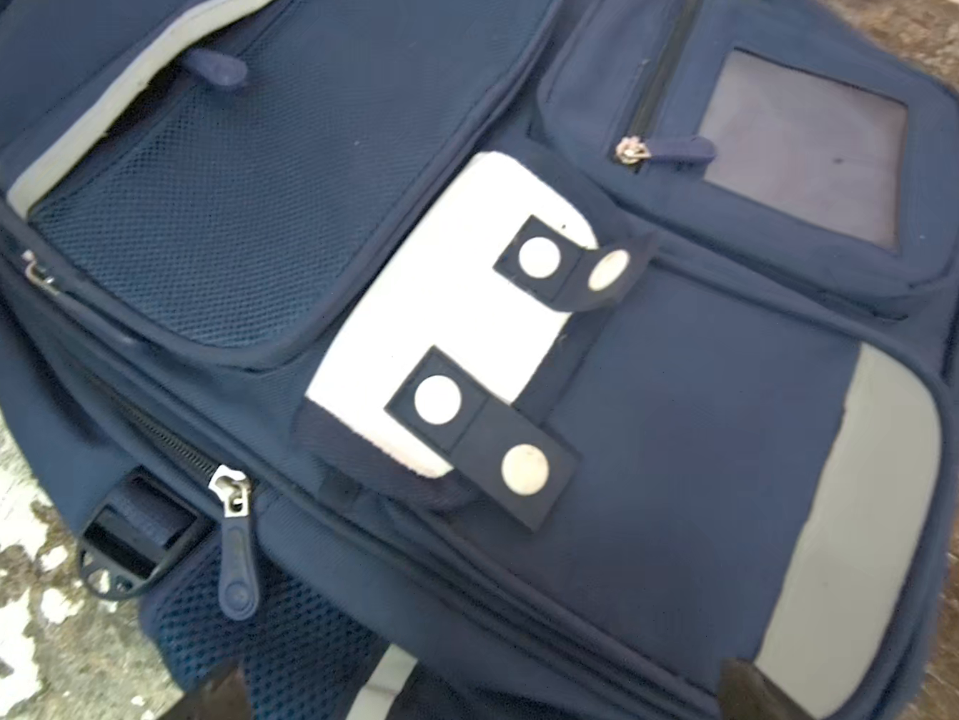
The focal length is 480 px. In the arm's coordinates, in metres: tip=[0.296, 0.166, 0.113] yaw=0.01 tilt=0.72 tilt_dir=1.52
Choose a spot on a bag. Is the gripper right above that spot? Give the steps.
Bag: pixel (473, 274)
Where the gripper would land: (466, 607)
Offset right in the picture: about 0.002 m
Offset up in the picture: about 0.097 m
Picture right, in the arm's axes = (cos(yaw), sin(yaw)) = (cos(0.01), sin(0.01)) = (1.000, 0.010)
Picture up, in the arm's axes = (-sin(yaw), cos(yaw)) = (-0.010, 1.000)
Move = offset right * picture right + offset up * picture up = 0.002 * (1.000, 0.010) + 0.097 * (-0.010, 1.000) = (0.001, 0.097) m
Goal = tip + move = (0.296, 0.166) + (0.001, 0.097) = (0.297, 0.263) m
Length of the move = sqrt(0.001^2 + 0.097^2) = 0.097 m
Lined up (within 0.02 m)? 0.097 >= 0.02, so no
